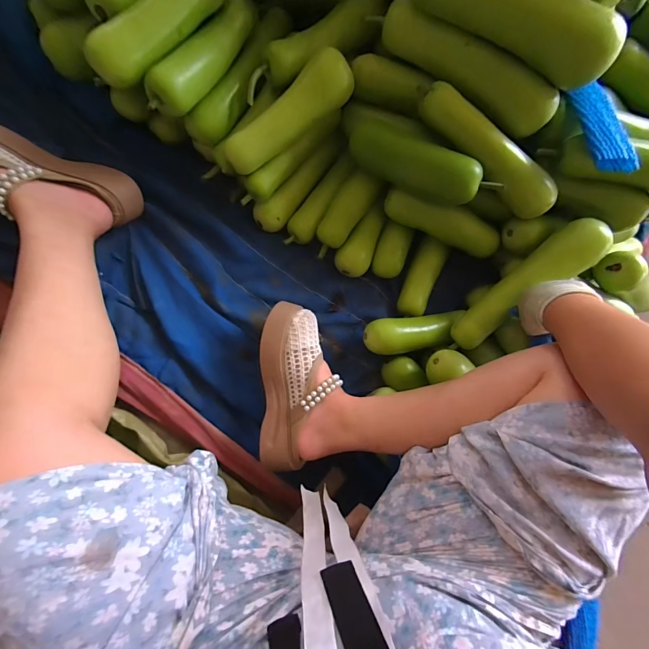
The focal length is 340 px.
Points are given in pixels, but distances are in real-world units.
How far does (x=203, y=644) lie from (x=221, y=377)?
0.34 metres

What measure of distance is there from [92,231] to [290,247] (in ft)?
0.96

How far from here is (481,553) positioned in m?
0.34

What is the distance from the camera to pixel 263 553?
354mm

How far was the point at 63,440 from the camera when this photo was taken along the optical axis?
0.31 metres

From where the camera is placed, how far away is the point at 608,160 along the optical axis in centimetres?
41.2

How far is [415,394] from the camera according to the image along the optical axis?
17.05 inches

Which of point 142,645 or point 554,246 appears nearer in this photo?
point 142,645

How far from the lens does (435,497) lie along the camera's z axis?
0.38 meters

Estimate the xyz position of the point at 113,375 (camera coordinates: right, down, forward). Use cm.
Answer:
(-25.1, 6.0, 39.9)

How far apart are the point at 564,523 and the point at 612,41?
1.676 ft

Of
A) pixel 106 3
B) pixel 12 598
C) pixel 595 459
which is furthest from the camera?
pixel 106 3

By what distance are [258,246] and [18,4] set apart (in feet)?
1.41

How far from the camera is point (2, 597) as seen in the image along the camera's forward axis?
0.818 feet

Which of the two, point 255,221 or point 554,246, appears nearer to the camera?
point 554,246

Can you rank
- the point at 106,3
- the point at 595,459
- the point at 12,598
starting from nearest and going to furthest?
the point at 12,598 → the point at 595,459 → the point at 106,3

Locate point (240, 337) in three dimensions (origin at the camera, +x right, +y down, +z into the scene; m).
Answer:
(-0.143, 0.021, 0.575)

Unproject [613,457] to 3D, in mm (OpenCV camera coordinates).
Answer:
(265, 122, 309)

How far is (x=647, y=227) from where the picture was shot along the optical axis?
696 millimetres

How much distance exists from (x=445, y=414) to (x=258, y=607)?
276mm

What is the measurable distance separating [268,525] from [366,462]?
0.21 m

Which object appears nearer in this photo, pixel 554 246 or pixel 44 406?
pixel 44 406

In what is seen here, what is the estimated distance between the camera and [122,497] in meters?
0.31
